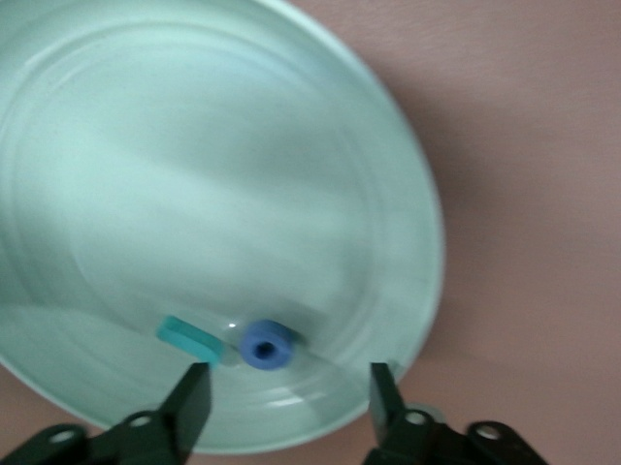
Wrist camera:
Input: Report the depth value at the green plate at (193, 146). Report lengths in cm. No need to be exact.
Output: 14 cm
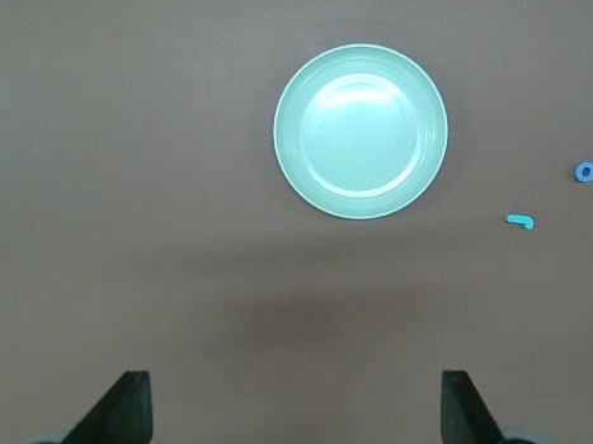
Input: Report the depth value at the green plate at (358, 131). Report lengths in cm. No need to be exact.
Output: 57 cm
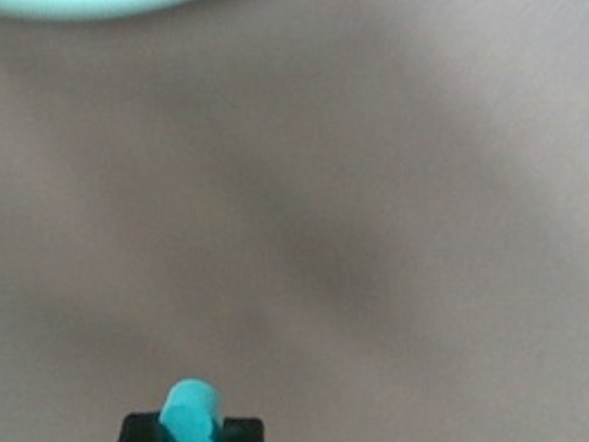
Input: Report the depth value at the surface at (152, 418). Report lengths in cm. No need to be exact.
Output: 16 cm
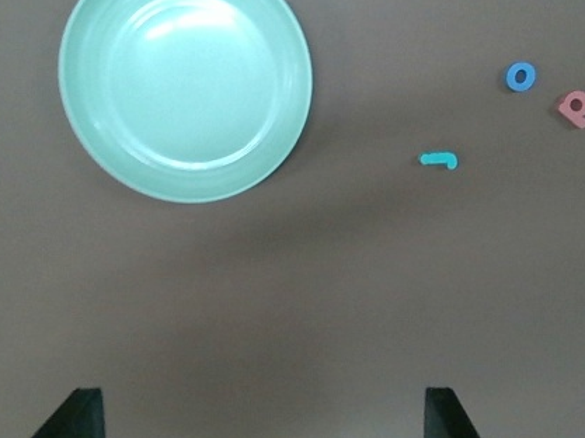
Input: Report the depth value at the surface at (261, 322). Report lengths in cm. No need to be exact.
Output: 52 cm
